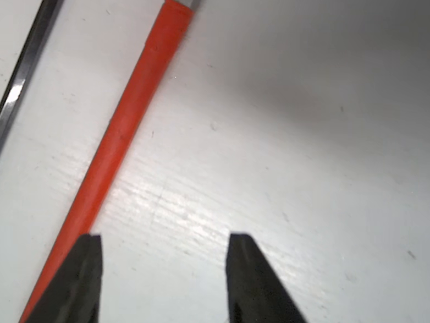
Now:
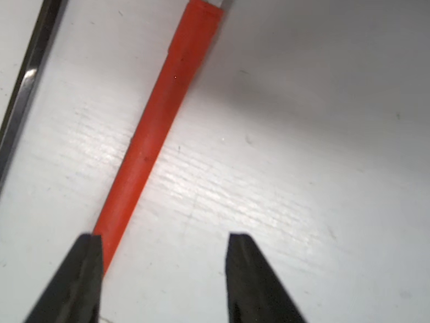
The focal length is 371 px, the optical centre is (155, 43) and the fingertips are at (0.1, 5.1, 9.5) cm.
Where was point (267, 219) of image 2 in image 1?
[228, 202]
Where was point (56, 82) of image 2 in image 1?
[49, 70]
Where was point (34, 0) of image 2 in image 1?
out of view
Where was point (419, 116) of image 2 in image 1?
[359, 109]
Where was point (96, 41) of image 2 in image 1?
[86, 35]
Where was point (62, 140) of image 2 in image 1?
[51, 123]
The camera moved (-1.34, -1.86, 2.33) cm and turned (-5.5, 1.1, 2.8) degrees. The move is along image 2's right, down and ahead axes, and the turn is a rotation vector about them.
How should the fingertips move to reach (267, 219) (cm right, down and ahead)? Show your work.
Same point in image 1: (228, 202)
Lens distortion: small
Without the rotation = (228, 202) rotated by (5.5, -1.1, -2.8) degrees = (225, 158)
Disparity in y = 158 − 219 = -61 px
Pixels from centre = 158 − 43 = 115 px
Depth = (focal length × move down − pixels from centre × move ahead) / disparity = (371 × (-1.86) − 115 × 2.33) / (-61) = (-690.06 − 267.95) / (-61) = -958.01 / (-61) = 15.7 cm
Right of the camera ≈ 4.8 cm
Down from the camera ≈ 6.9 cm
Offset = (right, down, depth) − fingertips = (4.8, 6.9, 15.7) − (0.1, 5.1, 9.5) = (4.7, 1.8, 6.2) cm
If I closed now, would that point be between the fingertips? no
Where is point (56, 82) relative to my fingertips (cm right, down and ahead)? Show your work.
Same point in image 1: (49, 70)
Lens distortion: small
Without the rotation = (49, 70) rotated by (5.5, -1.1, -2.8) degrees = (42, 40)
Disparity in y = 40 − 82 = -42 px
Pixels from centre = 40 − 43 = -3 px
Depth = (focal length × move down − pixels from centre × move ahead) / disparity = (371 × (-1.86) − (-3) × 2.33) / (-42) = (-690.06 − (-6.99)) / (-42) = -683.07 / (-42) = 16.3 cm
Right of the camera = (x − centre x) × depth / focal length = (56 − 155) × 16.3 / 371 = -4.3 cm
Down from the camera = (y − centre y) × depth / focal length = (82 − 43) × 16.3 / 371 = 1.7 cm
Offset = (right, down, depth) − fingertips = (-4.3, 1.7, 16.3) − (0.1, 5.1, 9.5) = (-4.4, -3.4, 6.8) cm
If I closed now, would that point be between the fingertips? no
